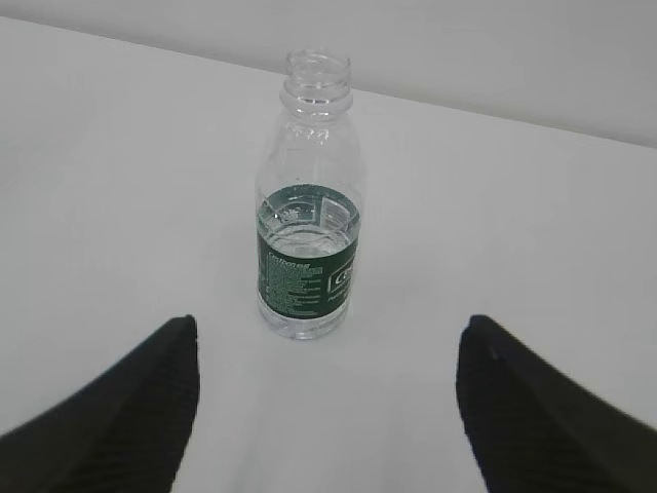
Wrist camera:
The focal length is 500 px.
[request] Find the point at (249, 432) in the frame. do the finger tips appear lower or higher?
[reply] In the frame, the finger tips appear higher than the point at (249, 432).
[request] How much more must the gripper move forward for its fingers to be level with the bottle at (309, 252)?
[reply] Something like 0.136 meters.
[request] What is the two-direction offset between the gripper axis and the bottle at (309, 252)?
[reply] Go 0.006 meters left and 0.048 meters down.
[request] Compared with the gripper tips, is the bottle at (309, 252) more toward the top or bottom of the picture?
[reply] The bottle at (309, 252) is nearer the top of the picture than the gripper tips.
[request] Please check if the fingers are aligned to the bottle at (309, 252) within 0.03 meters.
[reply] no
